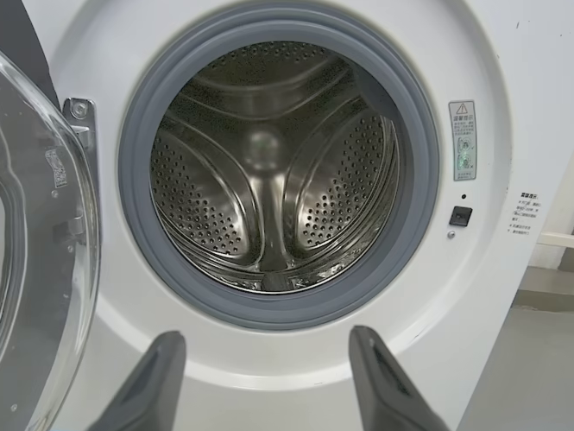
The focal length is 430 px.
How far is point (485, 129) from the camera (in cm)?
42.1
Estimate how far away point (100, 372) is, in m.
0.48
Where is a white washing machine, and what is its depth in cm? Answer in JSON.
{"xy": [289, 174], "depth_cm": 72.6}
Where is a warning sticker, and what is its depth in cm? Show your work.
Pixel: (462, 109)
Opposite edges: (462, 101), (466, 180)
Size in the image = sqrt((466 - 462)^2 + (180 - 101)^2) = 79 px
True size ≈ 7.7 cm
Depth = focal length * true size / size in the image = 430 * 7.7 / 79 = 41.9 cm
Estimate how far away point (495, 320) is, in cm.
50.3
